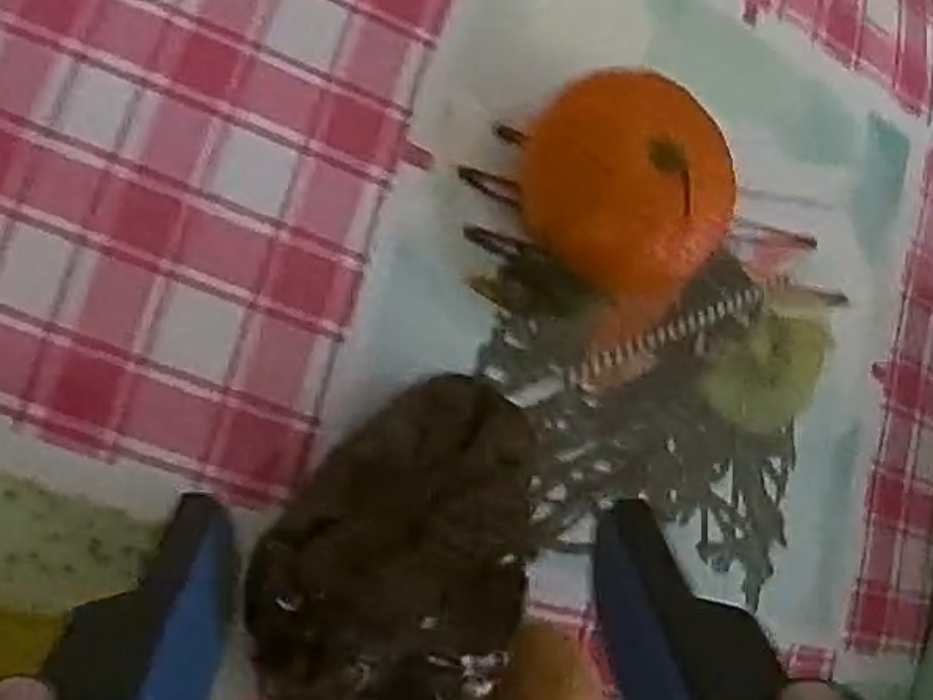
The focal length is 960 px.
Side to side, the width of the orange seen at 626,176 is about 3 cm.
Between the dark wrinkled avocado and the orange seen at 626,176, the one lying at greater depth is the orange.
